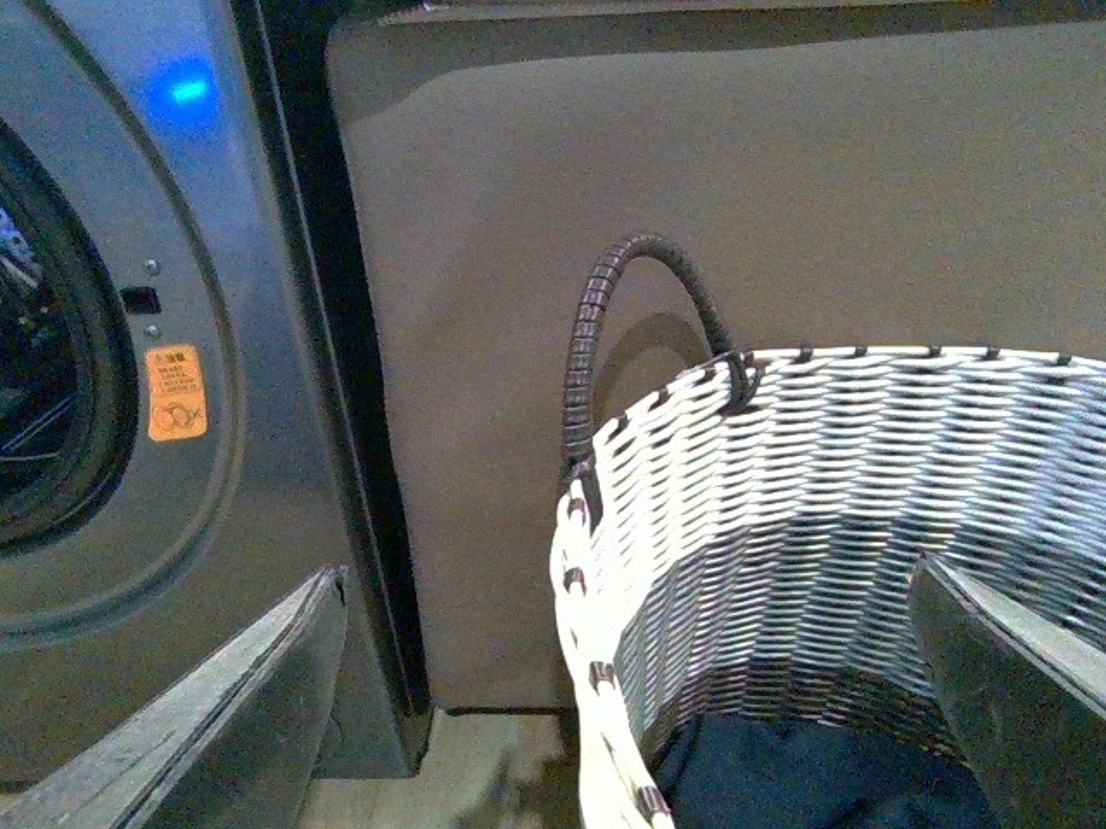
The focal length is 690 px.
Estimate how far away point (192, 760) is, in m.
0.064
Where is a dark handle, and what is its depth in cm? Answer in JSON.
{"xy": [578, 423], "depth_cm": 28.2}
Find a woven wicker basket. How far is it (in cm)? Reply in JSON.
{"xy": [747, 522], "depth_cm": 44.6}
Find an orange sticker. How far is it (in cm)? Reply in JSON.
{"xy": [178, 401], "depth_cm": 41.5}
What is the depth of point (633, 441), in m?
0.328
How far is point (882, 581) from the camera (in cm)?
48.3
